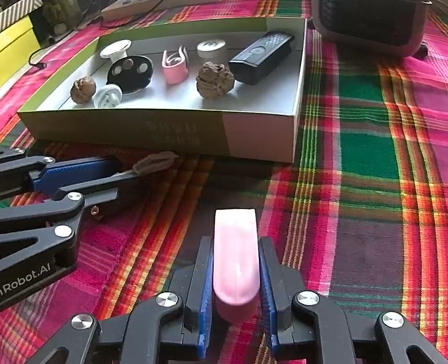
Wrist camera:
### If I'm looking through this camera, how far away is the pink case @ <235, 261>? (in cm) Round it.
About 10 cm.

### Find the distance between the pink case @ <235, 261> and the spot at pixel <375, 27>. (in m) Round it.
About 0.24 m.

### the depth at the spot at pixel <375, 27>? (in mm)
About 200 mm.

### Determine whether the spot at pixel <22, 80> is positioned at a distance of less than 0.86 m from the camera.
Yes.

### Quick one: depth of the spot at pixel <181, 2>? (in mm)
About 411 mm.

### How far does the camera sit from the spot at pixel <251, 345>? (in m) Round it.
About 0.10 m.

